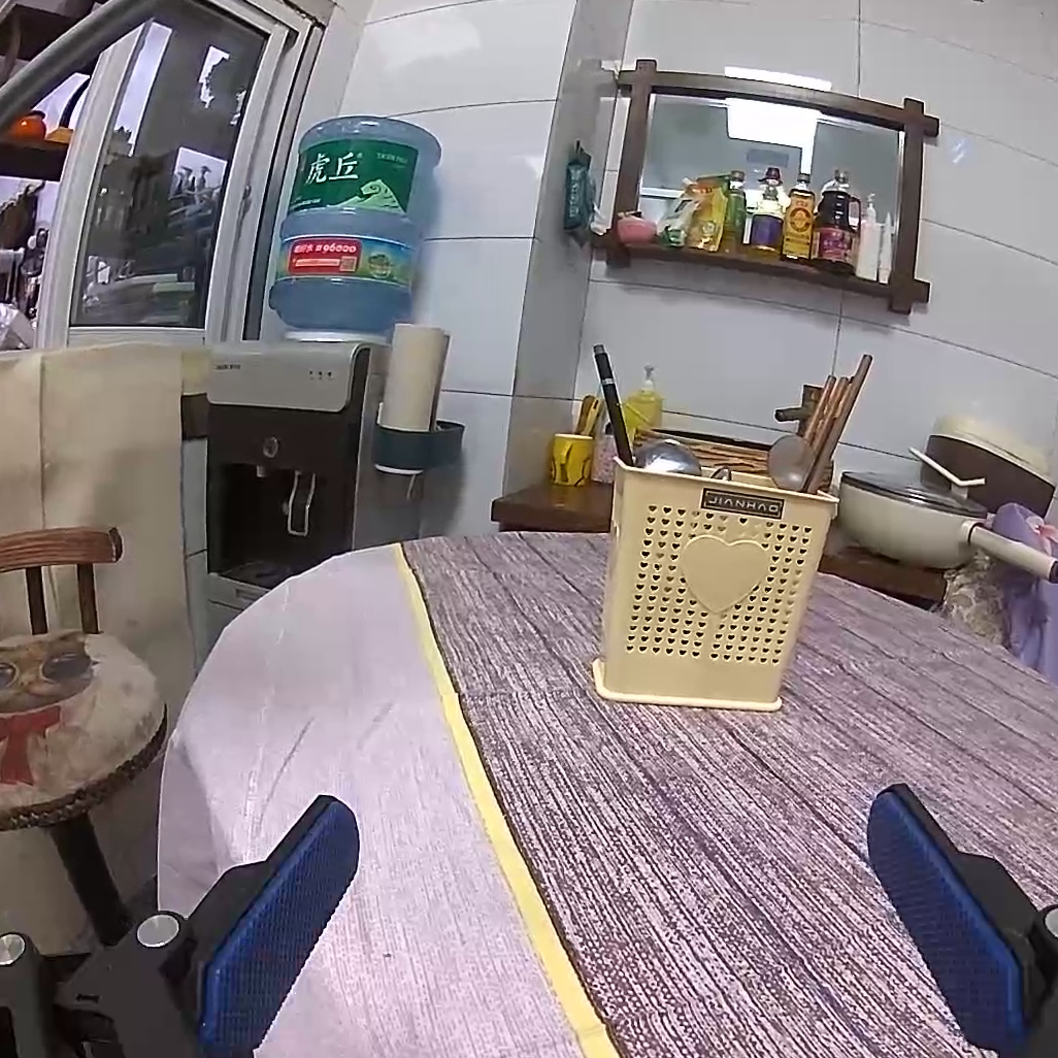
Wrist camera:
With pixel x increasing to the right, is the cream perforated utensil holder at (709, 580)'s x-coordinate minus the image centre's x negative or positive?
positive

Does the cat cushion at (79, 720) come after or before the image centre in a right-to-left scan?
after

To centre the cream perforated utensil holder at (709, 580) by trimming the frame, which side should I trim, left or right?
left

